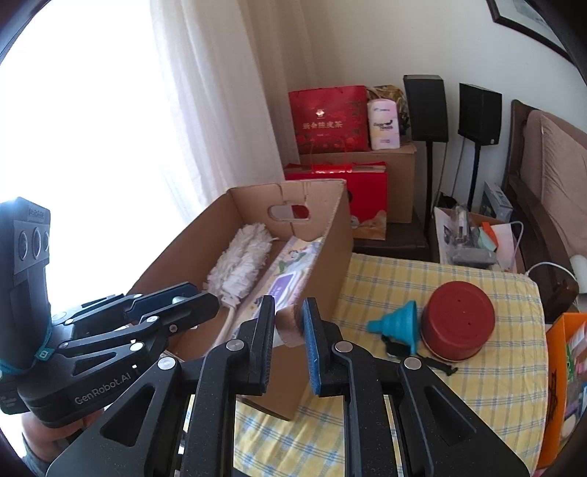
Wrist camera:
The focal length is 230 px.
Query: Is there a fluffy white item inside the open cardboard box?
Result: Yes, a fluffy white item is inside the box.
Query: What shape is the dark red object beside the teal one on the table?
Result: It is round.
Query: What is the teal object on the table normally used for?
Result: Pouring liquids into narrow openings
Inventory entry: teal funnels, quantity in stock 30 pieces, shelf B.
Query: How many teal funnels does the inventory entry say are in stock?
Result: The entry says 30 pieces are in stock.
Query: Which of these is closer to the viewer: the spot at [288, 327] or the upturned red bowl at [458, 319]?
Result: The spot at [288, 327], by the look of it.
